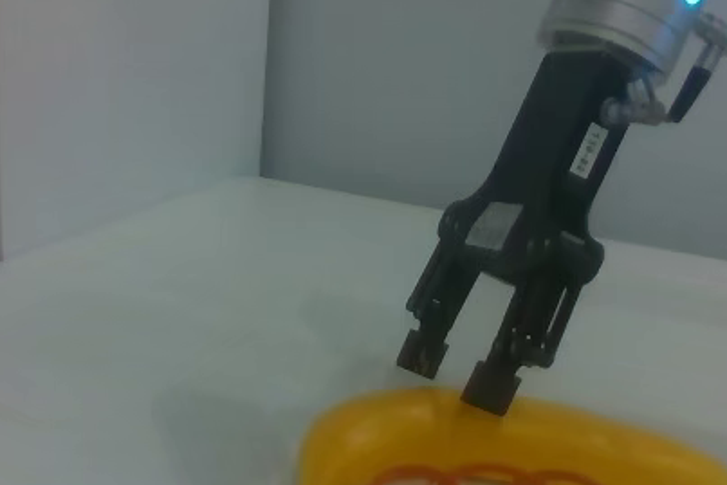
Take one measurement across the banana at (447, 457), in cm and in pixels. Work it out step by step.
Physical size ≈ 17.6 cm
Endpoints: (296, 457), (711, 457)
Apparent size = 711 − 296 = 415 px
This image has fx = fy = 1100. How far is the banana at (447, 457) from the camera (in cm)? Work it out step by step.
Distance from the camera = focal length × physical size ÷ apparent size = 1100 × 17.6 ÷ 415 = 46.7 cm
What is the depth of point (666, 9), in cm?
43.5
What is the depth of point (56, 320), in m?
0.646
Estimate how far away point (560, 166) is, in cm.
44.7
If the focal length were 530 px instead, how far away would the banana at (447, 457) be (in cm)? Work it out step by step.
Distance from the camera = focal length × physical size ÷ apparent size = 530 × 17.6 ÷ 415 = 22.5 cm
